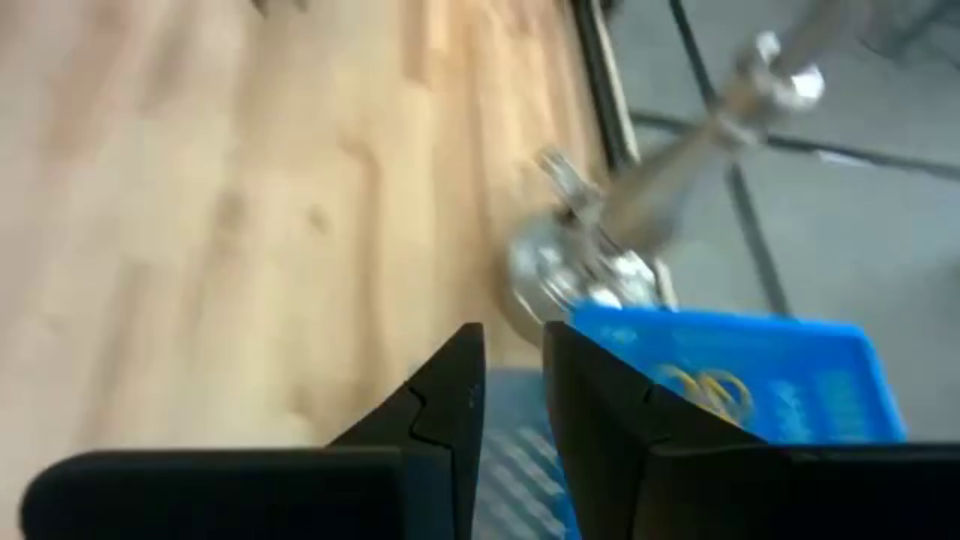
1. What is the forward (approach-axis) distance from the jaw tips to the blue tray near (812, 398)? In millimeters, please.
approximately 109 millimeters
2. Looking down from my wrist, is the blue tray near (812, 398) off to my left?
nope
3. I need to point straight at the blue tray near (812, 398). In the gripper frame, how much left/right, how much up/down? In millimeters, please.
right 157 millimeters, then down 91 millimeters
